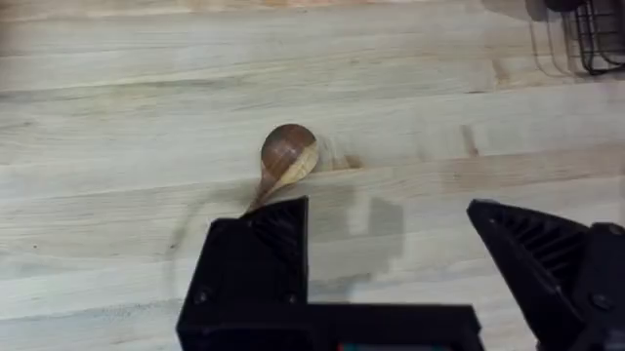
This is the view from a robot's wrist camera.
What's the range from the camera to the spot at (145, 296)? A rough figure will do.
Seen from the camera, the spot at (145, 296) lies at a depth of 44 cm.
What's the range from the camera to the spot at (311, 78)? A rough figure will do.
Seen from the camera, the spot at (311, 78) lies at a depth of 48 cm.
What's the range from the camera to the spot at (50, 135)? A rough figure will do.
Seen from the camera, the spot at (50, 135) lies at a depth of 44 cm.
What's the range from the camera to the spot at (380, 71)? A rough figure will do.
Seen from the camera, the spot at (380, 71) lies at a depth of 49 cm.
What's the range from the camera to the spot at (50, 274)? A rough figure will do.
Seen from the camera, the spot at (50, 274) lies at a depth of 43 cm.
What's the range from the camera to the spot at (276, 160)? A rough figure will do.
Seen from the camera, the spot at (276, 160) lies at a depth of 45 cm.
